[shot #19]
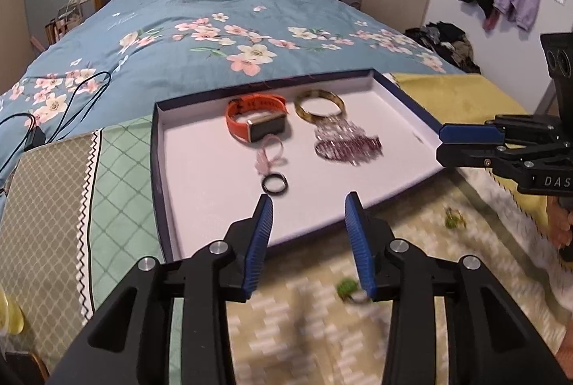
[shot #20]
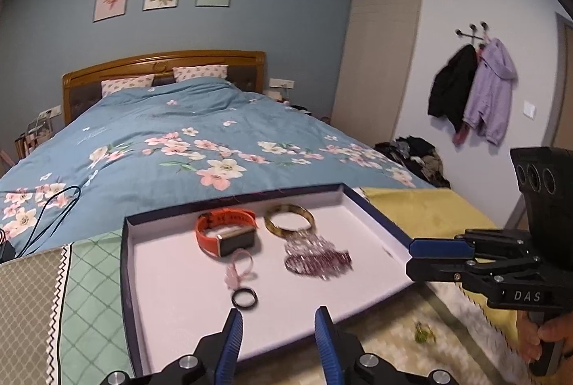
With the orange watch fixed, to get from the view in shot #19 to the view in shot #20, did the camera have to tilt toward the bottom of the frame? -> no
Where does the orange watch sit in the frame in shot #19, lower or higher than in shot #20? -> higher
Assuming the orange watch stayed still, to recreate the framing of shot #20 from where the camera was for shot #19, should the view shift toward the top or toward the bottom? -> toward the top
